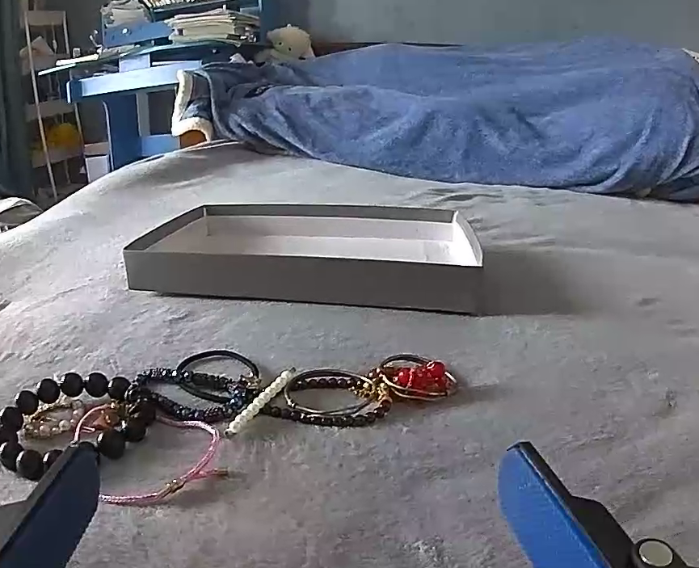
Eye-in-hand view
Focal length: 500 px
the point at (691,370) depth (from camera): 29 centimeters
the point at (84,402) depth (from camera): 25 centimeters
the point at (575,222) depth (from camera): 67 centimeters
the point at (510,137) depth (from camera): 101 centimeters
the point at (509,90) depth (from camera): 108 centimeters
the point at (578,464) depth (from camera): 21 centimeters
